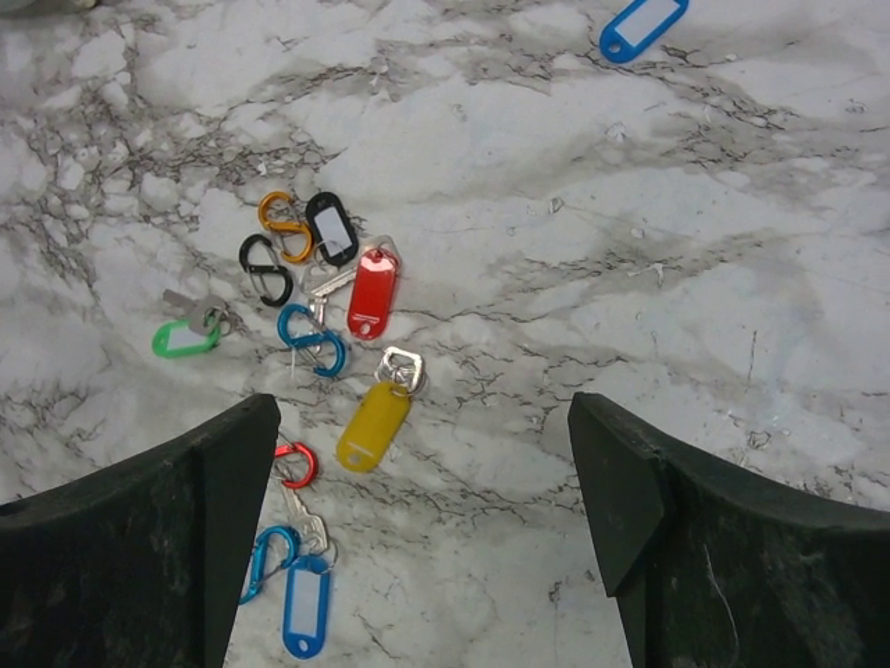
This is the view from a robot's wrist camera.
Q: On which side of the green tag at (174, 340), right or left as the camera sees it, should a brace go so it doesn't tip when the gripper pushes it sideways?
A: Left.
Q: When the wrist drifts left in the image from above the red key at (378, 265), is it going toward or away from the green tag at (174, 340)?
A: Toward.
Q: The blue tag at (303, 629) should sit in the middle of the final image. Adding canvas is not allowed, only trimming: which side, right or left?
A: Right.
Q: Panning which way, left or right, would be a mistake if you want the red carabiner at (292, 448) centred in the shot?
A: Right.
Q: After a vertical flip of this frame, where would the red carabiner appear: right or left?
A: Left.
